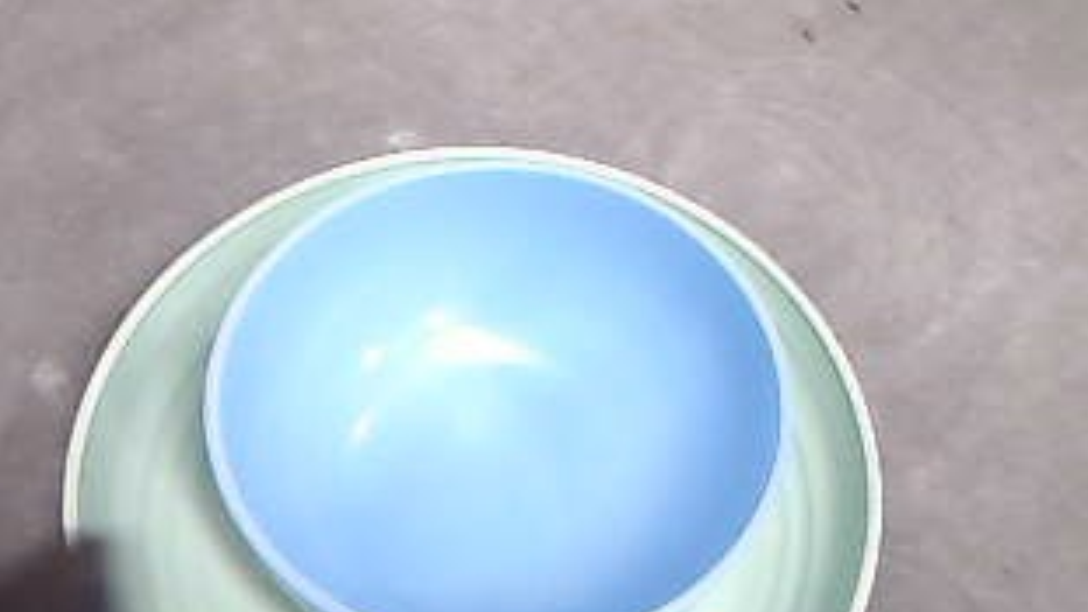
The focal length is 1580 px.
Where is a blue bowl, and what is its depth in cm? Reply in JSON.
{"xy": [495, 407], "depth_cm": 43.9}
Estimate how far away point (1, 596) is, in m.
0.107
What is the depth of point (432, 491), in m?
0.416
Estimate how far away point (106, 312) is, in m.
0.437
